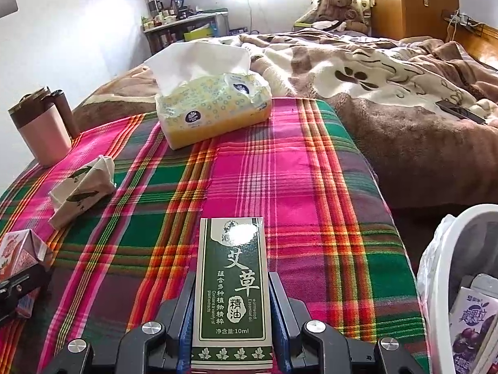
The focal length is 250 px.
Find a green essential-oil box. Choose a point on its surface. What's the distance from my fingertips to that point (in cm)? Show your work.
Where the fingertips would meet: at (230, 288), depth ≈ 12.9 cm
Green essential-oil box: at (233, 286), depth ≈ 9.6 cm
Ahead = object depth − fingertip depth = 9.6 − 12.9 = -3.3 cm
Right of the fingertips ≈ 0.1 cm
Down from the fingertips ≈ -1.0 cm
Straight-line distance = √(ahead² + right² + down²) = √((-3.3)² + 0.1² + (-1.0)²) = 3.4 cm
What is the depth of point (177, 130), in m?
0.264
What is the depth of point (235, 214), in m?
0.198
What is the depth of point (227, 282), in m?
0.098
